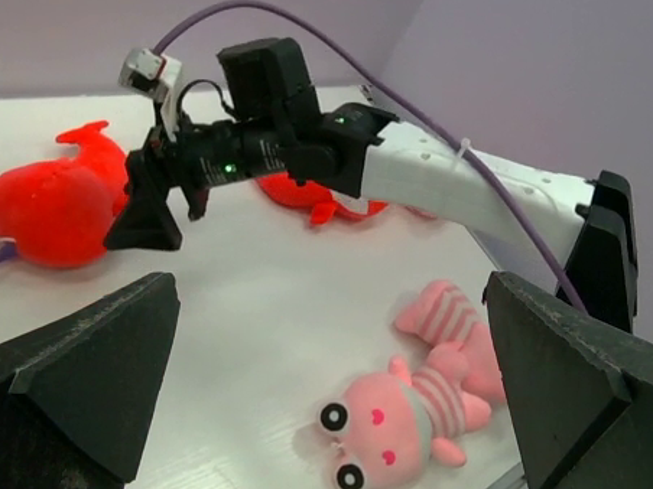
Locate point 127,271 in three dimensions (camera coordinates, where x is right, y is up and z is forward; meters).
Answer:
(-0.226, -0.031, 0.658)

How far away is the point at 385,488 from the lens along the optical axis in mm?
591

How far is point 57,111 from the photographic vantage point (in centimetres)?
76.0

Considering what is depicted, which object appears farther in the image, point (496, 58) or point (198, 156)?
point (496, 58)

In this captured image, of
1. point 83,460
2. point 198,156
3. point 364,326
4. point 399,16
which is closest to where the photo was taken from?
point 83,460

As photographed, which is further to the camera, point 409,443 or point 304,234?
point 304,234

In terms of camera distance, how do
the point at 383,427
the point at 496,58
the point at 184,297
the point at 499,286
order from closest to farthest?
the point at 499,286, the point at 383,427, the point at 184,297, the point at 496,58

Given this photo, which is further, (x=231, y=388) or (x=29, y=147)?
(x=29, y=147)

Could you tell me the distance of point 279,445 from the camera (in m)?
0.604

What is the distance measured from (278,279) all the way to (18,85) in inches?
16.72

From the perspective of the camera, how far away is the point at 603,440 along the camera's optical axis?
3.27 inches

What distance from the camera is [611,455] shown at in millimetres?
80

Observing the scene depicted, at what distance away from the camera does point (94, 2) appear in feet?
2.294

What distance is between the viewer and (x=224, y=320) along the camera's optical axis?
26.35 inches

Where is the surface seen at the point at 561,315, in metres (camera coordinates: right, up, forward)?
(0.045, -0.014, 0.107)

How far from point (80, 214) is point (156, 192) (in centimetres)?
13.9

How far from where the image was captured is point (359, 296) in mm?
772

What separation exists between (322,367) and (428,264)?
0.886 feet

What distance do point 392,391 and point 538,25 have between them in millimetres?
600

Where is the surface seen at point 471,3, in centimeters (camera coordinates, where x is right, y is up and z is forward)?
(24.3, 40.4, 91.7)

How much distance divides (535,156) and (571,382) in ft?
2.838

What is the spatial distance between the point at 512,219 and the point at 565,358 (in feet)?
1.136

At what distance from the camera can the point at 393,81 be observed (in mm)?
1095
